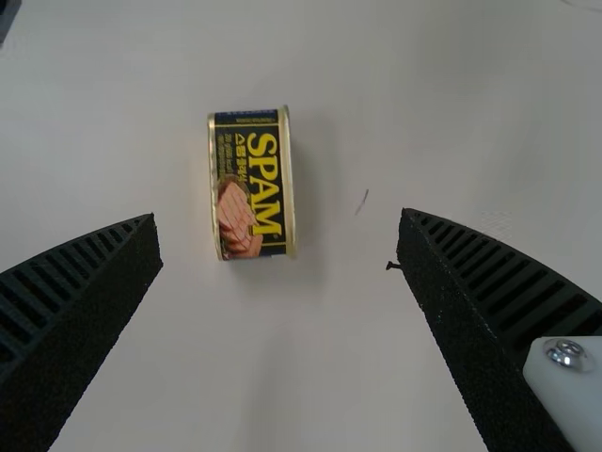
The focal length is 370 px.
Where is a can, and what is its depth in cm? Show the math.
Pixel: (249, 141)
Edge pixels: (247, 111), (255, 256)
Apparent size = sqrt((255 - 247)^2 + (256 - 111)^2) = 145 px
Physical size ≈ 9.1 cm
Distance from the camera = focal length * physical size / apparent size = 370 * 9.1 / 145 = 23.2 cm
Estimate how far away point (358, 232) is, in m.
0.288
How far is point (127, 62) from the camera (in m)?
0.276
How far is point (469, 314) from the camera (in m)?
0.076
